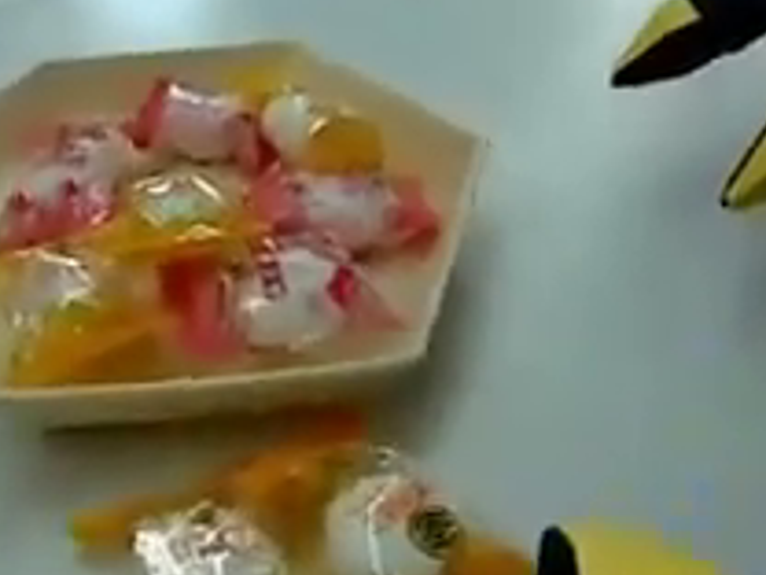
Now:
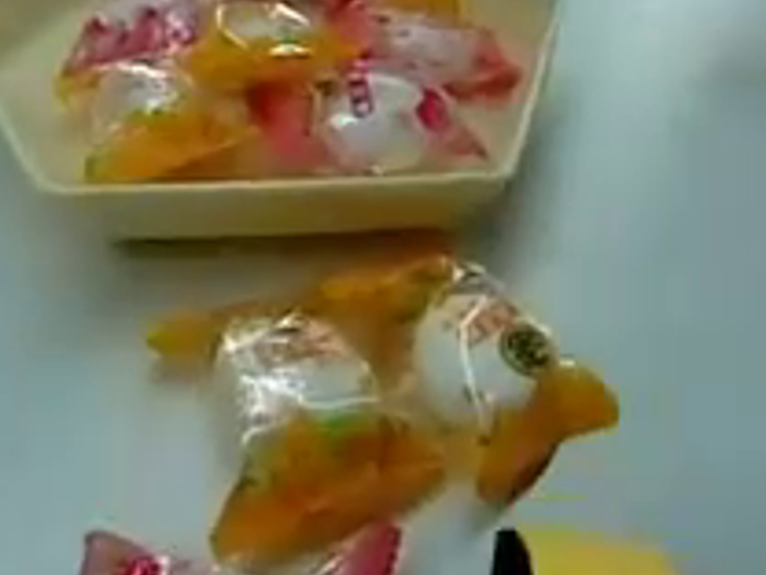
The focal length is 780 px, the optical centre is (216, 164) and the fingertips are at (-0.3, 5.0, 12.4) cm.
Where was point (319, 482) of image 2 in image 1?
out of view
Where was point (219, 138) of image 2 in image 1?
[136, 324]
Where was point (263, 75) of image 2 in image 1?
[178, 257]
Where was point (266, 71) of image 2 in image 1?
[181, 254]
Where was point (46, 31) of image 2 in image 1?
out of view
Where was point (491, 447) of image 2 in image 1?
out of view
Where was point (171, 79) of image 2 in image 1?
[88, 265]
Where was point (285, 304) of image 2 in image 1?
[197, 497]
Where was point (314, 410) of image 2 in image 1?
out of view
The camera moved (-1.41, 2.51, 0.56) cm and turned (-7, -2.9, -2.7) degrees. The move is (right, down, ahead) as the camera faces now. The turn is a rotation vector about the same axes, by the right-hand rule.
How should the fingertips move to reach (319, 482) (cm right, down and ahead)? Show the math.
Match in image 1: out of view, so can't triangulate
Estimated depth ≈ 14.0 cm
Right of the camera ≈ 2.0 cm
Down from the camera ≈ 6.1 cm
From the fingertips = (right, down, depth) - fingertips = (2.0, 6.1, 14.0) - (-0.3, 5.0, 12.4) = (2.3, 1.1, 1.6) cm
If I closed now, would that point be between the fingertips? no
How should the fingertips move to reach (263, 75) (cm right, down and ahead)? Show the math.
Match in image 1: (178, 257)
Lens distortion: small
With the camera's turn undone = (178, 257) rotated by (7, 2.9, 2.7) degrees = (216, 160)
Parallax in y = 160 - 75 = 85 px
Pixels from centre = 160 - 164 = -4 px
Depth = (focal length × move down - pixels from centre × move ahead) / parallax = (780 × 2.51 - (-4) × 0.56) / 85 = (1957.8 - (-2.24)) / 85 = 1960.04 / 85 = 23.1 cm
Right of the camera = (x - centre x) × depth / focal length = (263 - 216) × 23.1 / 780 = 1.4 cm
Down from the camera = (y - centre y) × depth / focal length = (75 - 164) × 23.1 / 780 = -2.6 cm
From the fingertips = (right, down, depth) - fingertips = (1.4, -2.6, 23.1) - (-0.3, 5.0, 12.4) = (1.7, -7.6, 10.7) cm
If I closed now, would that point be between the fingertips? no
